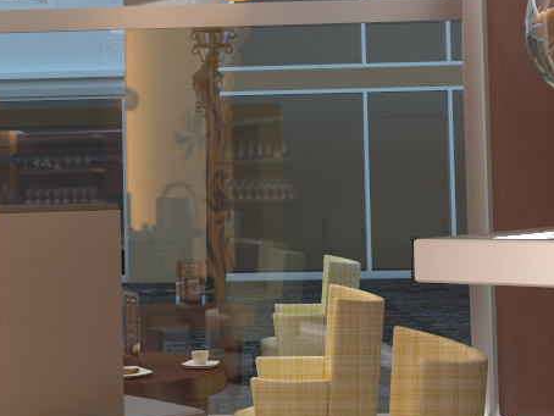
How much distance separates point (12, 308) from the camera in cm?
158

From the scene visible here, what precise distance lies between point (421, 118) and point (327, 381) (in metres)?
2.64

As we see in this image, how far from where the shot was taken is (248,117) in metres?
6.72

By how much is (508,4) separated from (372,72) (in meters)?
0.93

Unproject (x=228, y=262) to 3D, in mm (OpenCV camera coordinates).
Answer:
(-301, 339, 6719)

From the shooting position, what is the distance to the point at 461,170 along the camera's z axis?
6810 mm

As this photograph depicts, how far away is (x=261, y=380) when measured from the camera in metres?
4.60

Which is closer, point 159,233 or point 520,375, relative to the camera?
point 520,375

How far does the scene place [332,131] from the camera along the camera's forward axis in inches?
266

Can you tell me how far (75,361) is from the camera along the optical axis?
5.46 feet

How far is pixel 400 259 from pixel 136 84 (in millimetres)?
1952

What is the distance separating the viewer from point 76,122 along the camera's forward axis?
664 centimetres

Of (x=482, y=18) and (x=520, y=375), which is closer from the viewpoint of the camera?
(x=520, y=375)

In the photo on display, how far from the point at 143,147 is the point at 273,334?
1410 millimetres

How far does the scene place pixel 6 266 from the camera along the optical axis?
157cm

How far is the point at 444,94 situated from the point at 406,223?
0.83 metres

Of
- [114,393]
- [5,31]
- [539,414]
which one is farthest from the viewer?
[5,31]

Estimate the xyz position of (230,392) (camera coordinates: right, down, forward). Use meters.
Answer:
(-0.29, 1.13, 6.73)

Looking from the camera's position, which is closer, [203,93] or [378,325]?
[378,325]

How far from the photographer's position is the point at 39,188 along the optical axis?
6.63 meters

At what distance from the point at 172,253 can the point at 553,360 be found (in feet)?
7.58

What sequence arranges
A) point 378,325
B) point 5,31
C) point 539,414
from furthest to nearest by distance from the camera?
1. point 5,31
2. point 539,414
3. point 378,325

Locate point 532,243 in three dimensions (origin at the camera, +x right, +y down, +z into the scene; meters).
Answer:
(0.19, 0.03, 0.85)
